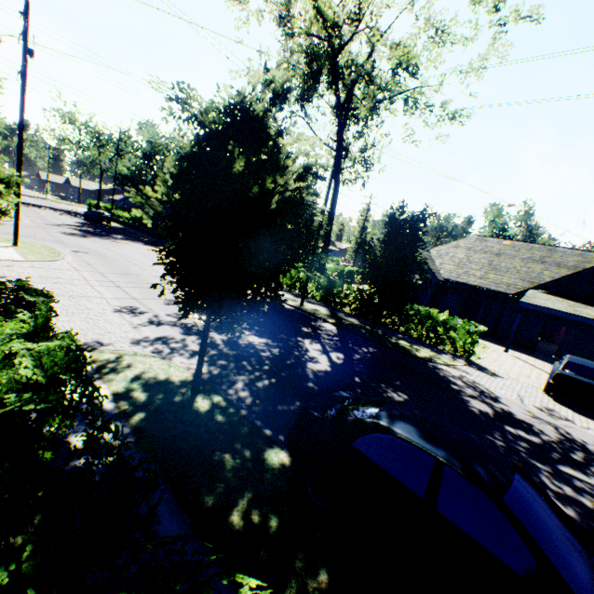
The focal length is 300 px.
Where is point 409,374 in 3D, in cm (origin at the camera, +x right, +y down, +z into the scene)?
(406, 282, 1076)

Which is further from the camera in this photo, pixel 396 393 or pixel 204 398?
pixel 396 393

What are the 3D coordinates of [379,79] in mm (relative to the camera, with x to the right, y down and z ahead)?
(5968, -15676, 21528)

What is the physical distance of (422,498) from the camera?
3.51 m

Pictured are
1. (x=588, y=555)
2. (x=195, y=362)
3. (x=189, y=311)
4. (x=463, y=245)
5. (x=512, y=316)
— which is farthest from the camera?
(x=463, y=245)

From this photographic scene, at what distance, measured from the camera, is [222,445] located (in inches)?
203

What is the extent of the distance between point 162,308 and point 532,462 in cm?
1231

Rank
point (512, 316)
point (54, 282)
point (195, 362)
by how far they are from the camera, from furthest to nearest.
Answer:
point (512, 316) → point (54, 282) → point (195, 362)

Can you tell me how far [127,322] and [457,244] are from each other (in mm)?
27214

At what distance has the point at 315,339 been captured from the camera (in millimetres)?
12372

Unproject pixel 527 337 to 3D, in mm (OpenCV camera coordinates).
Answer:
(16174, 2862, 20875)

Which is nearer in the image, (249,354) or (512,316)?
(249,354)

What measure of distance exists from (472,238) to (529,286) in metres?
7.36

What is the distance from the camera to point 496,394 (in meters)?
10.8

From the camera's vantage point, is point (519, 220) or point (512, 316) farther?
point (519, 220)

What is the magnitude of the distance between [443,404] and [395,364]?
271cm

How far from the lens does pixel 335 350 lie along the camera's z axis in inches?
456

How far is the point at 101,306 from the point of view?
34.2 ft

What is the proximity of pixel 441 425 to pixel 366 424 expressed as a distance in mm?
1163

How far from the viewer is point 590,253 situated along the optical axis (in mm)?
22298

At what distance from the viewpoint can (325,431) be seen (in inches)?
173

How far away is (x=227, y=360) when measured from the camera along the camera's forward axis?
859 cm

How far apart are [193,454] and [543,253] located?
94.7 feet
